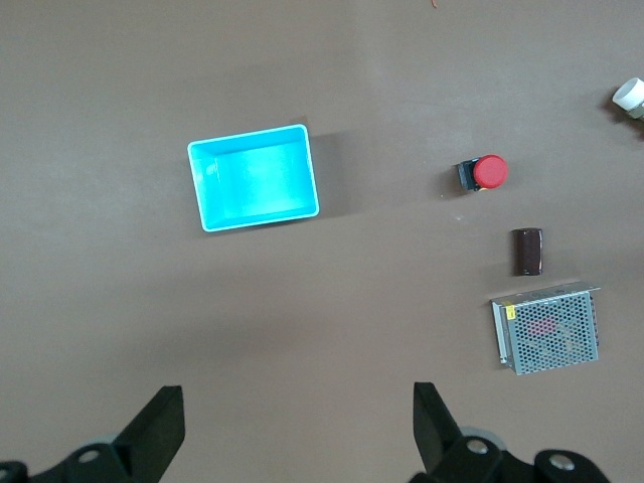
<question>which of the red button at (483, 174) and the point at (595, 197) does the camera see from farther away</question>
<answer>the point at (595, 197)</answer>
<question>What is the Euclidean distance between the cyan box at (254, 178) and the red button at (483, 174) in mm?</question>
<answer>293 millimetres</answer>
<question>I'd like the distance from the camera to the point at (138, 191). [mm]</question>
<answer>541 millimetres</answer>
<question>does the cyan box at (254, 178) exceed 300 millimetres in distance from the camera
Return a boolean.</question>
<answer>true</answer>
